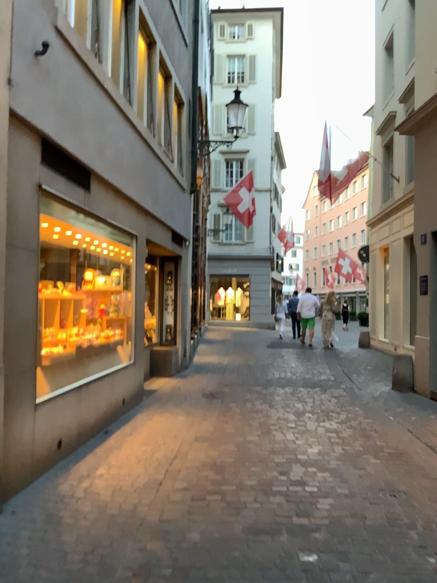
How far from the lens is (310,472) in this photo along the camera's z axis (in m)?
4.09

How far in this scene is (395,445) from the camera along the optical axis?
4.82m

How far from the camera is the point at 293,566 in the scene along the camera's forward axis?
8.72 feet

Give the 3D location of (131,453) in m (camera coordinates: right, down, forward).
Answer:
(-0.75, 1.40, 4.48)

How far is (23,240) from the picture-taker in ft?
10.9

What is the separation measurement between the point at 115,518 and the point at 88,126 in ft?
10.8

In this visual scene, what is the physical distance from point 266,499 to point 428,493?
3.86 feet

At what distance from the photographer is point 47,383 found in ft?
13.7

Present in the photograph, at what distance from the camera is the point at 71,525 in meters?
3.07

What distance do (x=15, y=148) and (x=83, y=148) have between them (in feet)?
4.37

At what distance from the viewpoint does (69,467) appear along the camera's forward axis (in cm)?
402

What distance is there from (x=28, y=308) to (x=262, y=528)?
201 cm

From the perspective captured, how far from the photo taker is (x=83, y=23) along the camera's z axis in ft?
14.8

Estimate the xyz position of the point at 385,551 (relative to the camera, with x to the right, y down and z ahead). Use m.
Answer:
(0.90, 1.41, 2.81)

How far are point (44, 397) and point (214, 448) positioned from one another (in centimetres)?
162

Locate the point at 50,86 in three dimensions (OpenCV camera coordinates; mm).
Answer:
(-1268, -1545, 3878)

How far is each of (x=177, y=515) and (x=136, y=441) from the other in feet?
5.35

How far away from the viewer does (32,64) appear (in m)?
3.58
